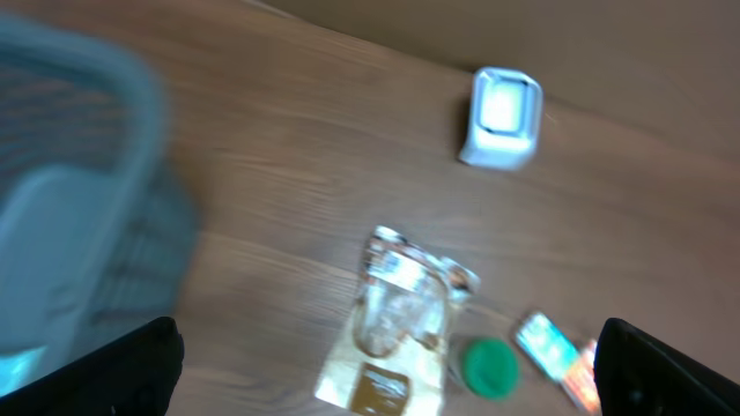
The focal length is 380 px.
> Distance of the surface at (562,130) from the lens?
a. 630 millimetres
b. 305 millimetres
a
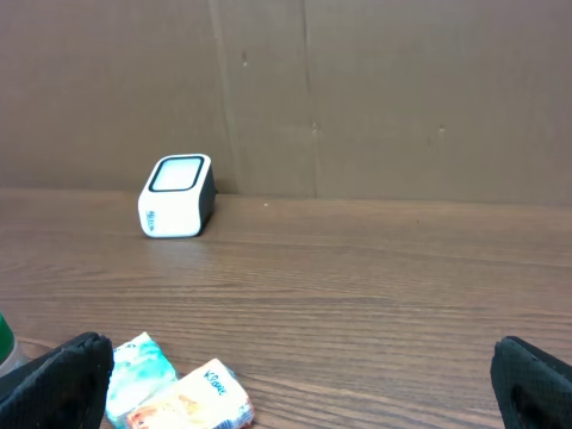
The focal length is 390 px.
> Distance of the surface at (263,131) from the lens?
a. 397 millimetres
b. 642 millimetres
b
